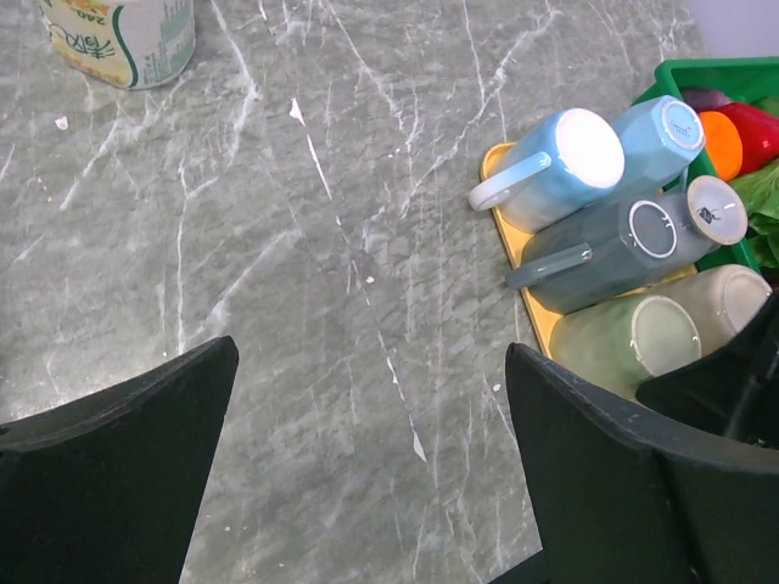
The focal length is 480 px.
Prompt: For the slowest grab of the mug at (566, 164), should the gripper parked at the left or right edge of the picture be used?
Options: right | left
Response: left

Prompt: Dragging the yellow board at (515, 237) to the right in the image: toward the centre or away from the centre?
Options: toward the centre | away from the centre
Response: away from the centre

Prompt: Which way should the mug slide to reach the nearer side edge of the photo, right or left?
Options: right | left
Response: right

